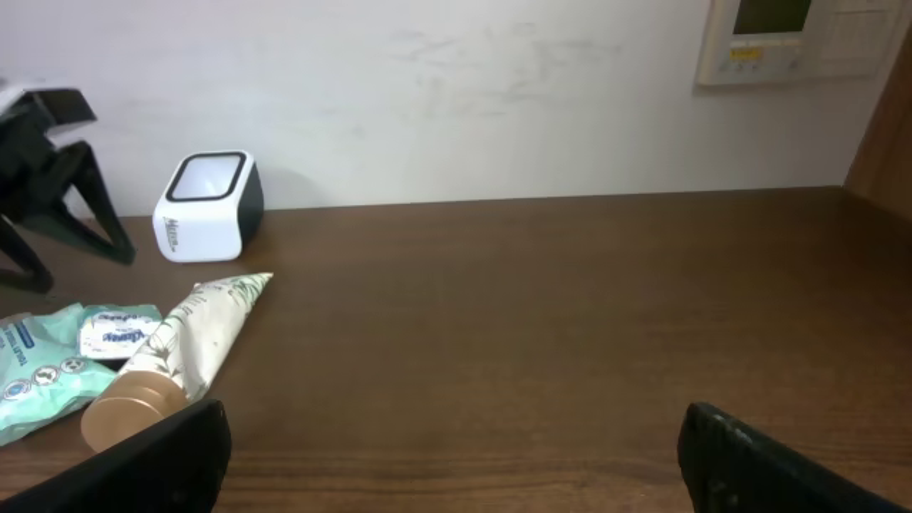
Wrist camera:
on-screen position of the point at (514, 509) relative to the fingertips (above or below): Below
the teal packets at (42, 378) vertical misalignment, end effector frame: Down 12.6 cm
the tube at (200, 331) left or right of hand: Left
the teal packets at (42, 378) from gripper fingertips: 33.8 cm
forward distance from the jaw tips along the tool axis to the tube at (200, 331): 22.5 cm
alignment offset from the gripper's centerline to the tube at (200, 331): Left 19.5 cm, down 13.0 cm
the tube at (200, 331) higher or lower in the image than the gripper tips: Higher
